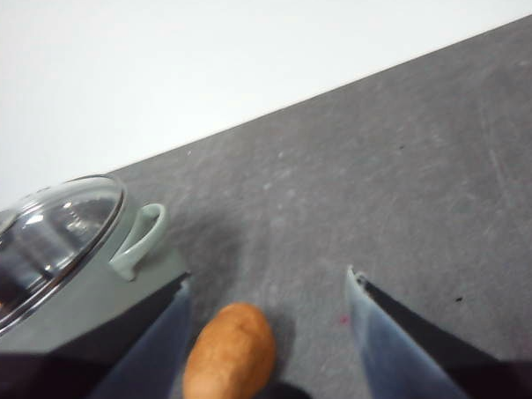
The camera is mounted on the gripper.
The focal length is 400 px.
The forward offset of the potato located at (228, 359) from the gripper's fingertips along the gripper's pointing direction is 10.7 cm.
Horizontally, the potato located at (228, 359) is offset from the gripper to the left.
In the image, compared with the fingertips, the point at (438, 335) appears lower.
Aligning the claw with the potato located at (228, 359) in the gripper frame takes 3.3 cm to the left and 13.1 cm down.
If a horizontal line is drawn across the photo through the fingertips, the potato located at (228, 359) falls below it.
